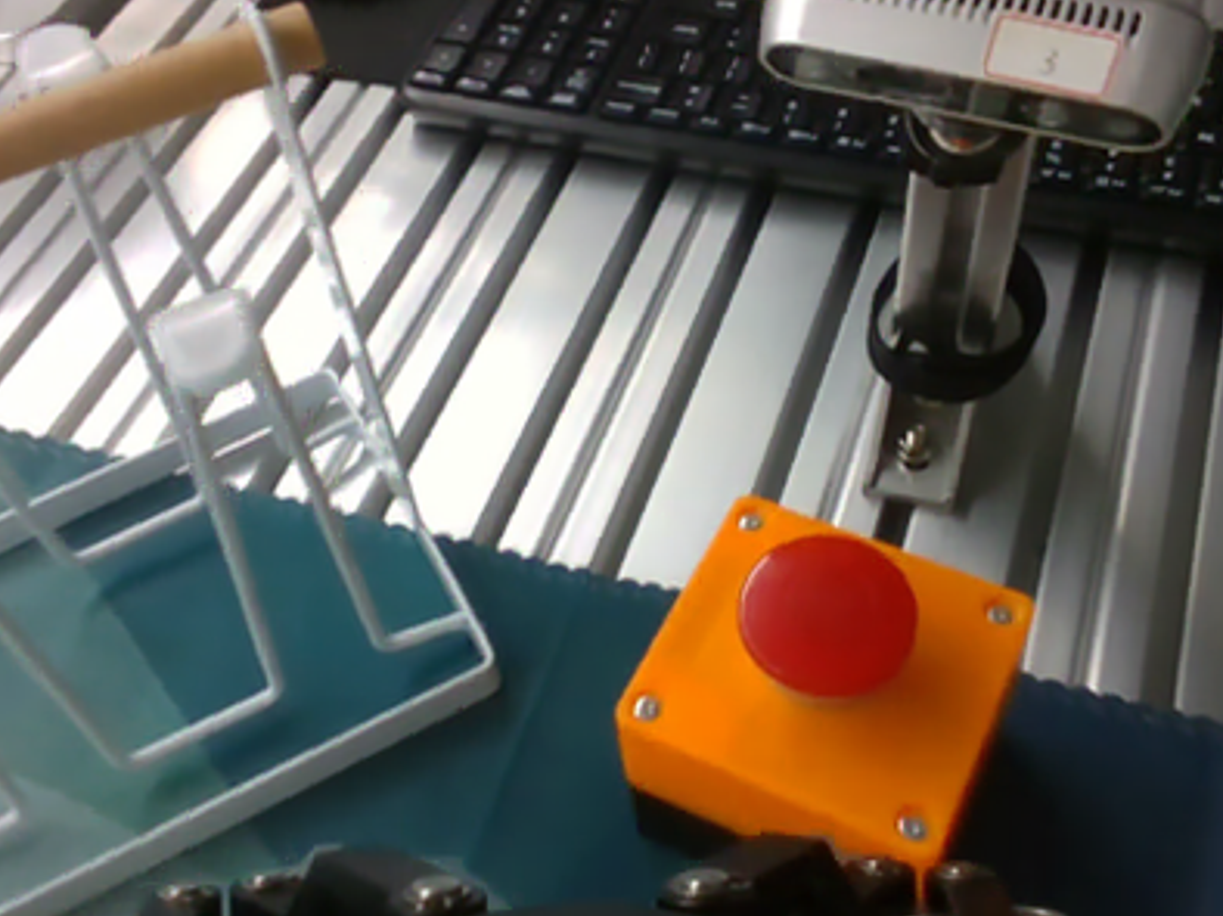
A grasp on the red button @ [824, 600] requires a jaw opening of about 0.039 meters.
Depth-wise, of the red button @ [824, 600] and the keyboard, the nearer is the red button.
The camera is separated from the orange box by 0.311 meters.
